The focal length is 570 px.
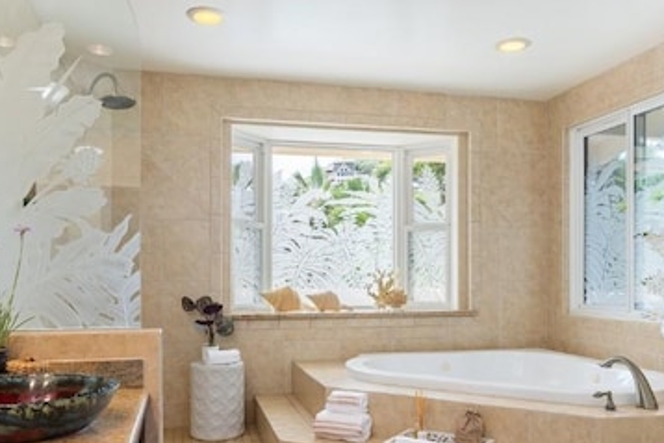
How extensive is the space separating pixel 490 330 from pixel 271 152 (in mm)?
2139

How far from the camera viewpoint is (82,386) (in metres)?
1.61

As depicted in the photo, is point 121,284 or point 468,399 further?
point 468,399

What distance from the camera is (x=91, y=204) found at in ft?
6.97

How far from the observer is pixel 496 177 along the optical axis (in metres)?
4.40

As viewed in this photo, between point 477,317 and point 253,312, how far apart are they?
1.69m

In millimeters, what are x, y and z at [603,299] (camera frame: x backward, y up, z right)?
(-3998, -556, 1902)

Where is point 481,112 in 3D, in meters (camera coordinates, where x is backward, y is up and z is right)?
(-4.42, 0.81, 1.12)

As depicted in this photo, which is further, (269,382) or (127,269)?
(269,382)

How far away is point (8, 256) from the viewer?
200 centimetres

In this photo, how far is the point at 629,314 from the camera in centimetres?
371

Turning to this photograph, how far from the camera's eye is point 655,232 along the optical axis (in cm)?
352

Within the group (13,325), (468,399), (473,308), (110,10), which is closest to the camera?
(13,325)

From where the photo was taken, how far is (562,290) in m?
4.27

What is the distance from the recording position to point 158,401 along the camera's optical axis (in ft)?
6.53

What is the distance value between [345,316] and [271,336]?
0.55 metres

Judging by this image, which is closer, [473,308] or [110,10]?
[110,10]

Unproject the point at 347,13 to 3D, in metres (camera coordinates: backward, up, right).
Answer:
(-3.09, 1.07, 0.08)

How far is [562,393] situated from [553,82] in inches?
93.5

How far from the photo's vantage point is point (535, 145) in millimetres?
4503

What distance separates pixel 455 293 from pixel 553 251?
821mm

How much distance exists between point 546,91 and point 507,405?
260 cm

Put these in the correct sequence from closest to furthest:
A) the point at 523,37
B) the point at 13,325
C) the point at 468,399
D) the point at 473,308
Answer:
1. the point at 13,325
2. the point at 468,399
3. the point at 523,37
4. the point at 473,308
